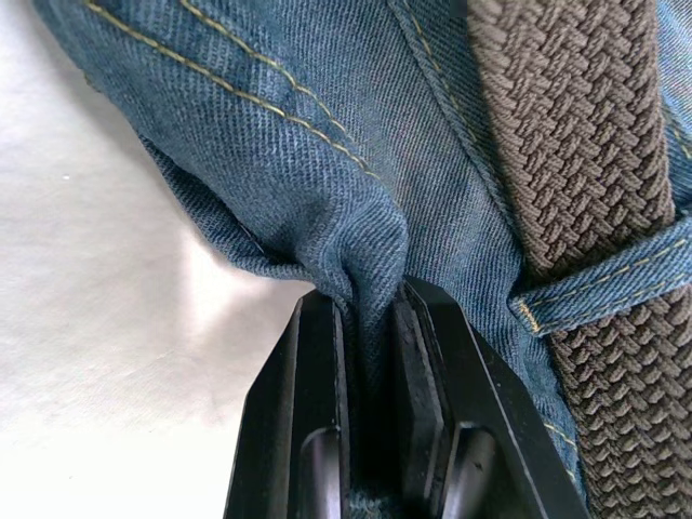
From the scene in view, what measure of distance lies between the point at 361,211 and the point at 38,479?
0.081 metres

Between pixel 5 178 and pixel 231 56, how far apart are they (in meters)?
0.049

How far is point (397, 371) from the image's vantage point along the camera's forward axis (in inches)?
2.75

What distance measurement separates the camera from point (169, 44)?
61 mm

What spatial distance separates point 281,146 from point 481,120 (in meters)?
0.047

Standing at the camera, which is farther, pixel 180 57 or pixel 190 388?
pixel 190 388

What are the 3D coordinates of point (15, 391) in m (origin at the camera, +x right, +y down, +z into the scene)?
(-0.063, 0.026, 0.079)

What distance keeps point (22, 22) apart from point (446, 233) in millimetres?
91

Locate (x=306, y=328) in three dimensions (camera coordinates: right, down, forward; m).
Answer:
(-0.007, 0.012, 0.071)

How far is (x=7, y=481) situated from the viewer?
7.9cm

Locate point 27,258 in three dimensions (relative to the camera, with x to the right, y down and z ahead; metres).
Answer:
(-0.060, 0.001, 0.078)

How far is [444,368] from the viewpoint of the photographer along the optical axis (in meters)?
0.063

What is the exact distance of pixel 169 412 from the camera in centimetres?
9.1

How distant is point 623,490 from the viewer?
0.325 ft

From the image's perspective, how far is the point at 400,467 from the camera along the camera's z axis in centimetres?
6.8

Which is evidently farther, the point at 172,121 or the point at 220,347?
the point at 220,347

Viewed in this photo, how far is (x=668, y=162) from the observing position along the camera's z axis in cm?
9.0

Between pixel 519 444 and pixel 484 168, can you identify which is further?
pixel 484 168

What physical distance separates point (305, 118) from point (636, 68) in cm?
6.3

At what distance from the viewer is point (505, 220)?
0.098 m

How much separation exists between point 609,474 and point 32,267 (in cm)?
13.4
